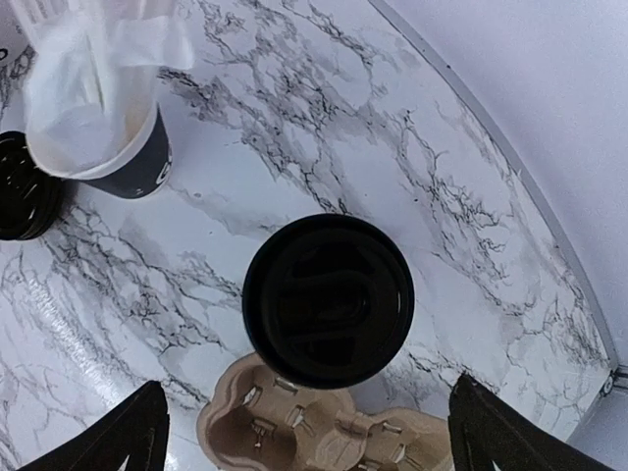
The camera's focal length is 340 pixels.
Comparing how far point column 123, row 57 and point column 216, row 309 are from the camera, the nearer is point column 123, row 57.
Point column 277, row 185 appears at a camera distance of 28.2 cm.
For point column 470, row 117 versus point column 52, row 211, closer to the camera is point column 52, row 211.
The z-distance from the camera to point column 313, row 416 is 24.5 cm.
